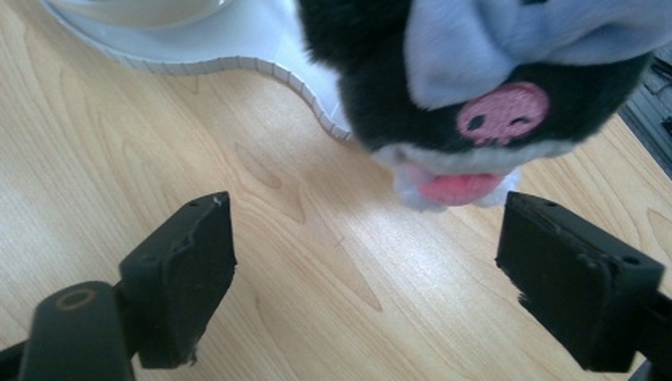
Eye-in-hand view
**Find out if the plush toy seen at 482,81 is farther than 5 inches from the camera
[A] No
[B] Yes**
[A]

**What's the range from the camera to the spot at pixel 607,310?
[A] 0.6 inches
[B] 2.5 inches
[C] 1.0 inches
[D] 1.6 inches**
[B]

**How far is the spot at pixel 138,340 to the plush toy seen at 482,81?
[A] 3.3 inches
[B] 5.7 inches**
[A]

